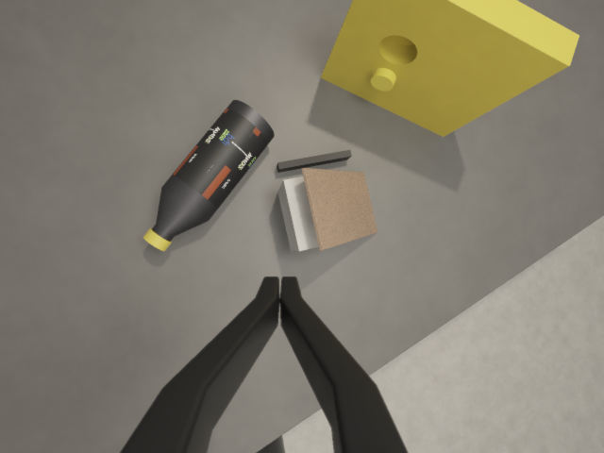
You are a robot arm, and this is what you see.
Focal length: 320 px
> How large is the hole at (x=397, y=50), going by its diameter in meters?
0.044 metres
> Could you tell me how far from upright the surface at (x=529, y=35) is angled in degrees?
90°
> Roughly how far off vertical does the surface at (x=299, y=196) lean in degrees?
90°
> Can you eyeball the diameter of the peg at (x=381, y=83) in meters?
0.030 metres
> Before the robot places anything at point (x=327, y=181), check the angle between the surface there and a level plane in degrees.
45°
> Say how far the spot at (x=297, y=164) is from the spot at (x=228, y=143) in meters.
0.100 metres
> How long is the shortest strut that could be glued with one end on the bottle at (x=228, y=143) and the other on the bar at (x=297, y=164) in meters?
0.025 metres
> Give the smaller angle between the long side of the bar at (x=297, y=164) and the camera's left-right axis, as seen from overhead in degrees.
12°
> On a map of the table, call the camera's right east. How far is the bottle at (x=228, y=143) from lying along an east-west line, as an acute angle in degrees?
54°
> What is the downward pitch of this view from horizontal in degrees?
80°
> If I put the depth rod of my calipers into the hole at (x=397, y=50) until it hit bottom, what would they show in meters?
0.027 metres
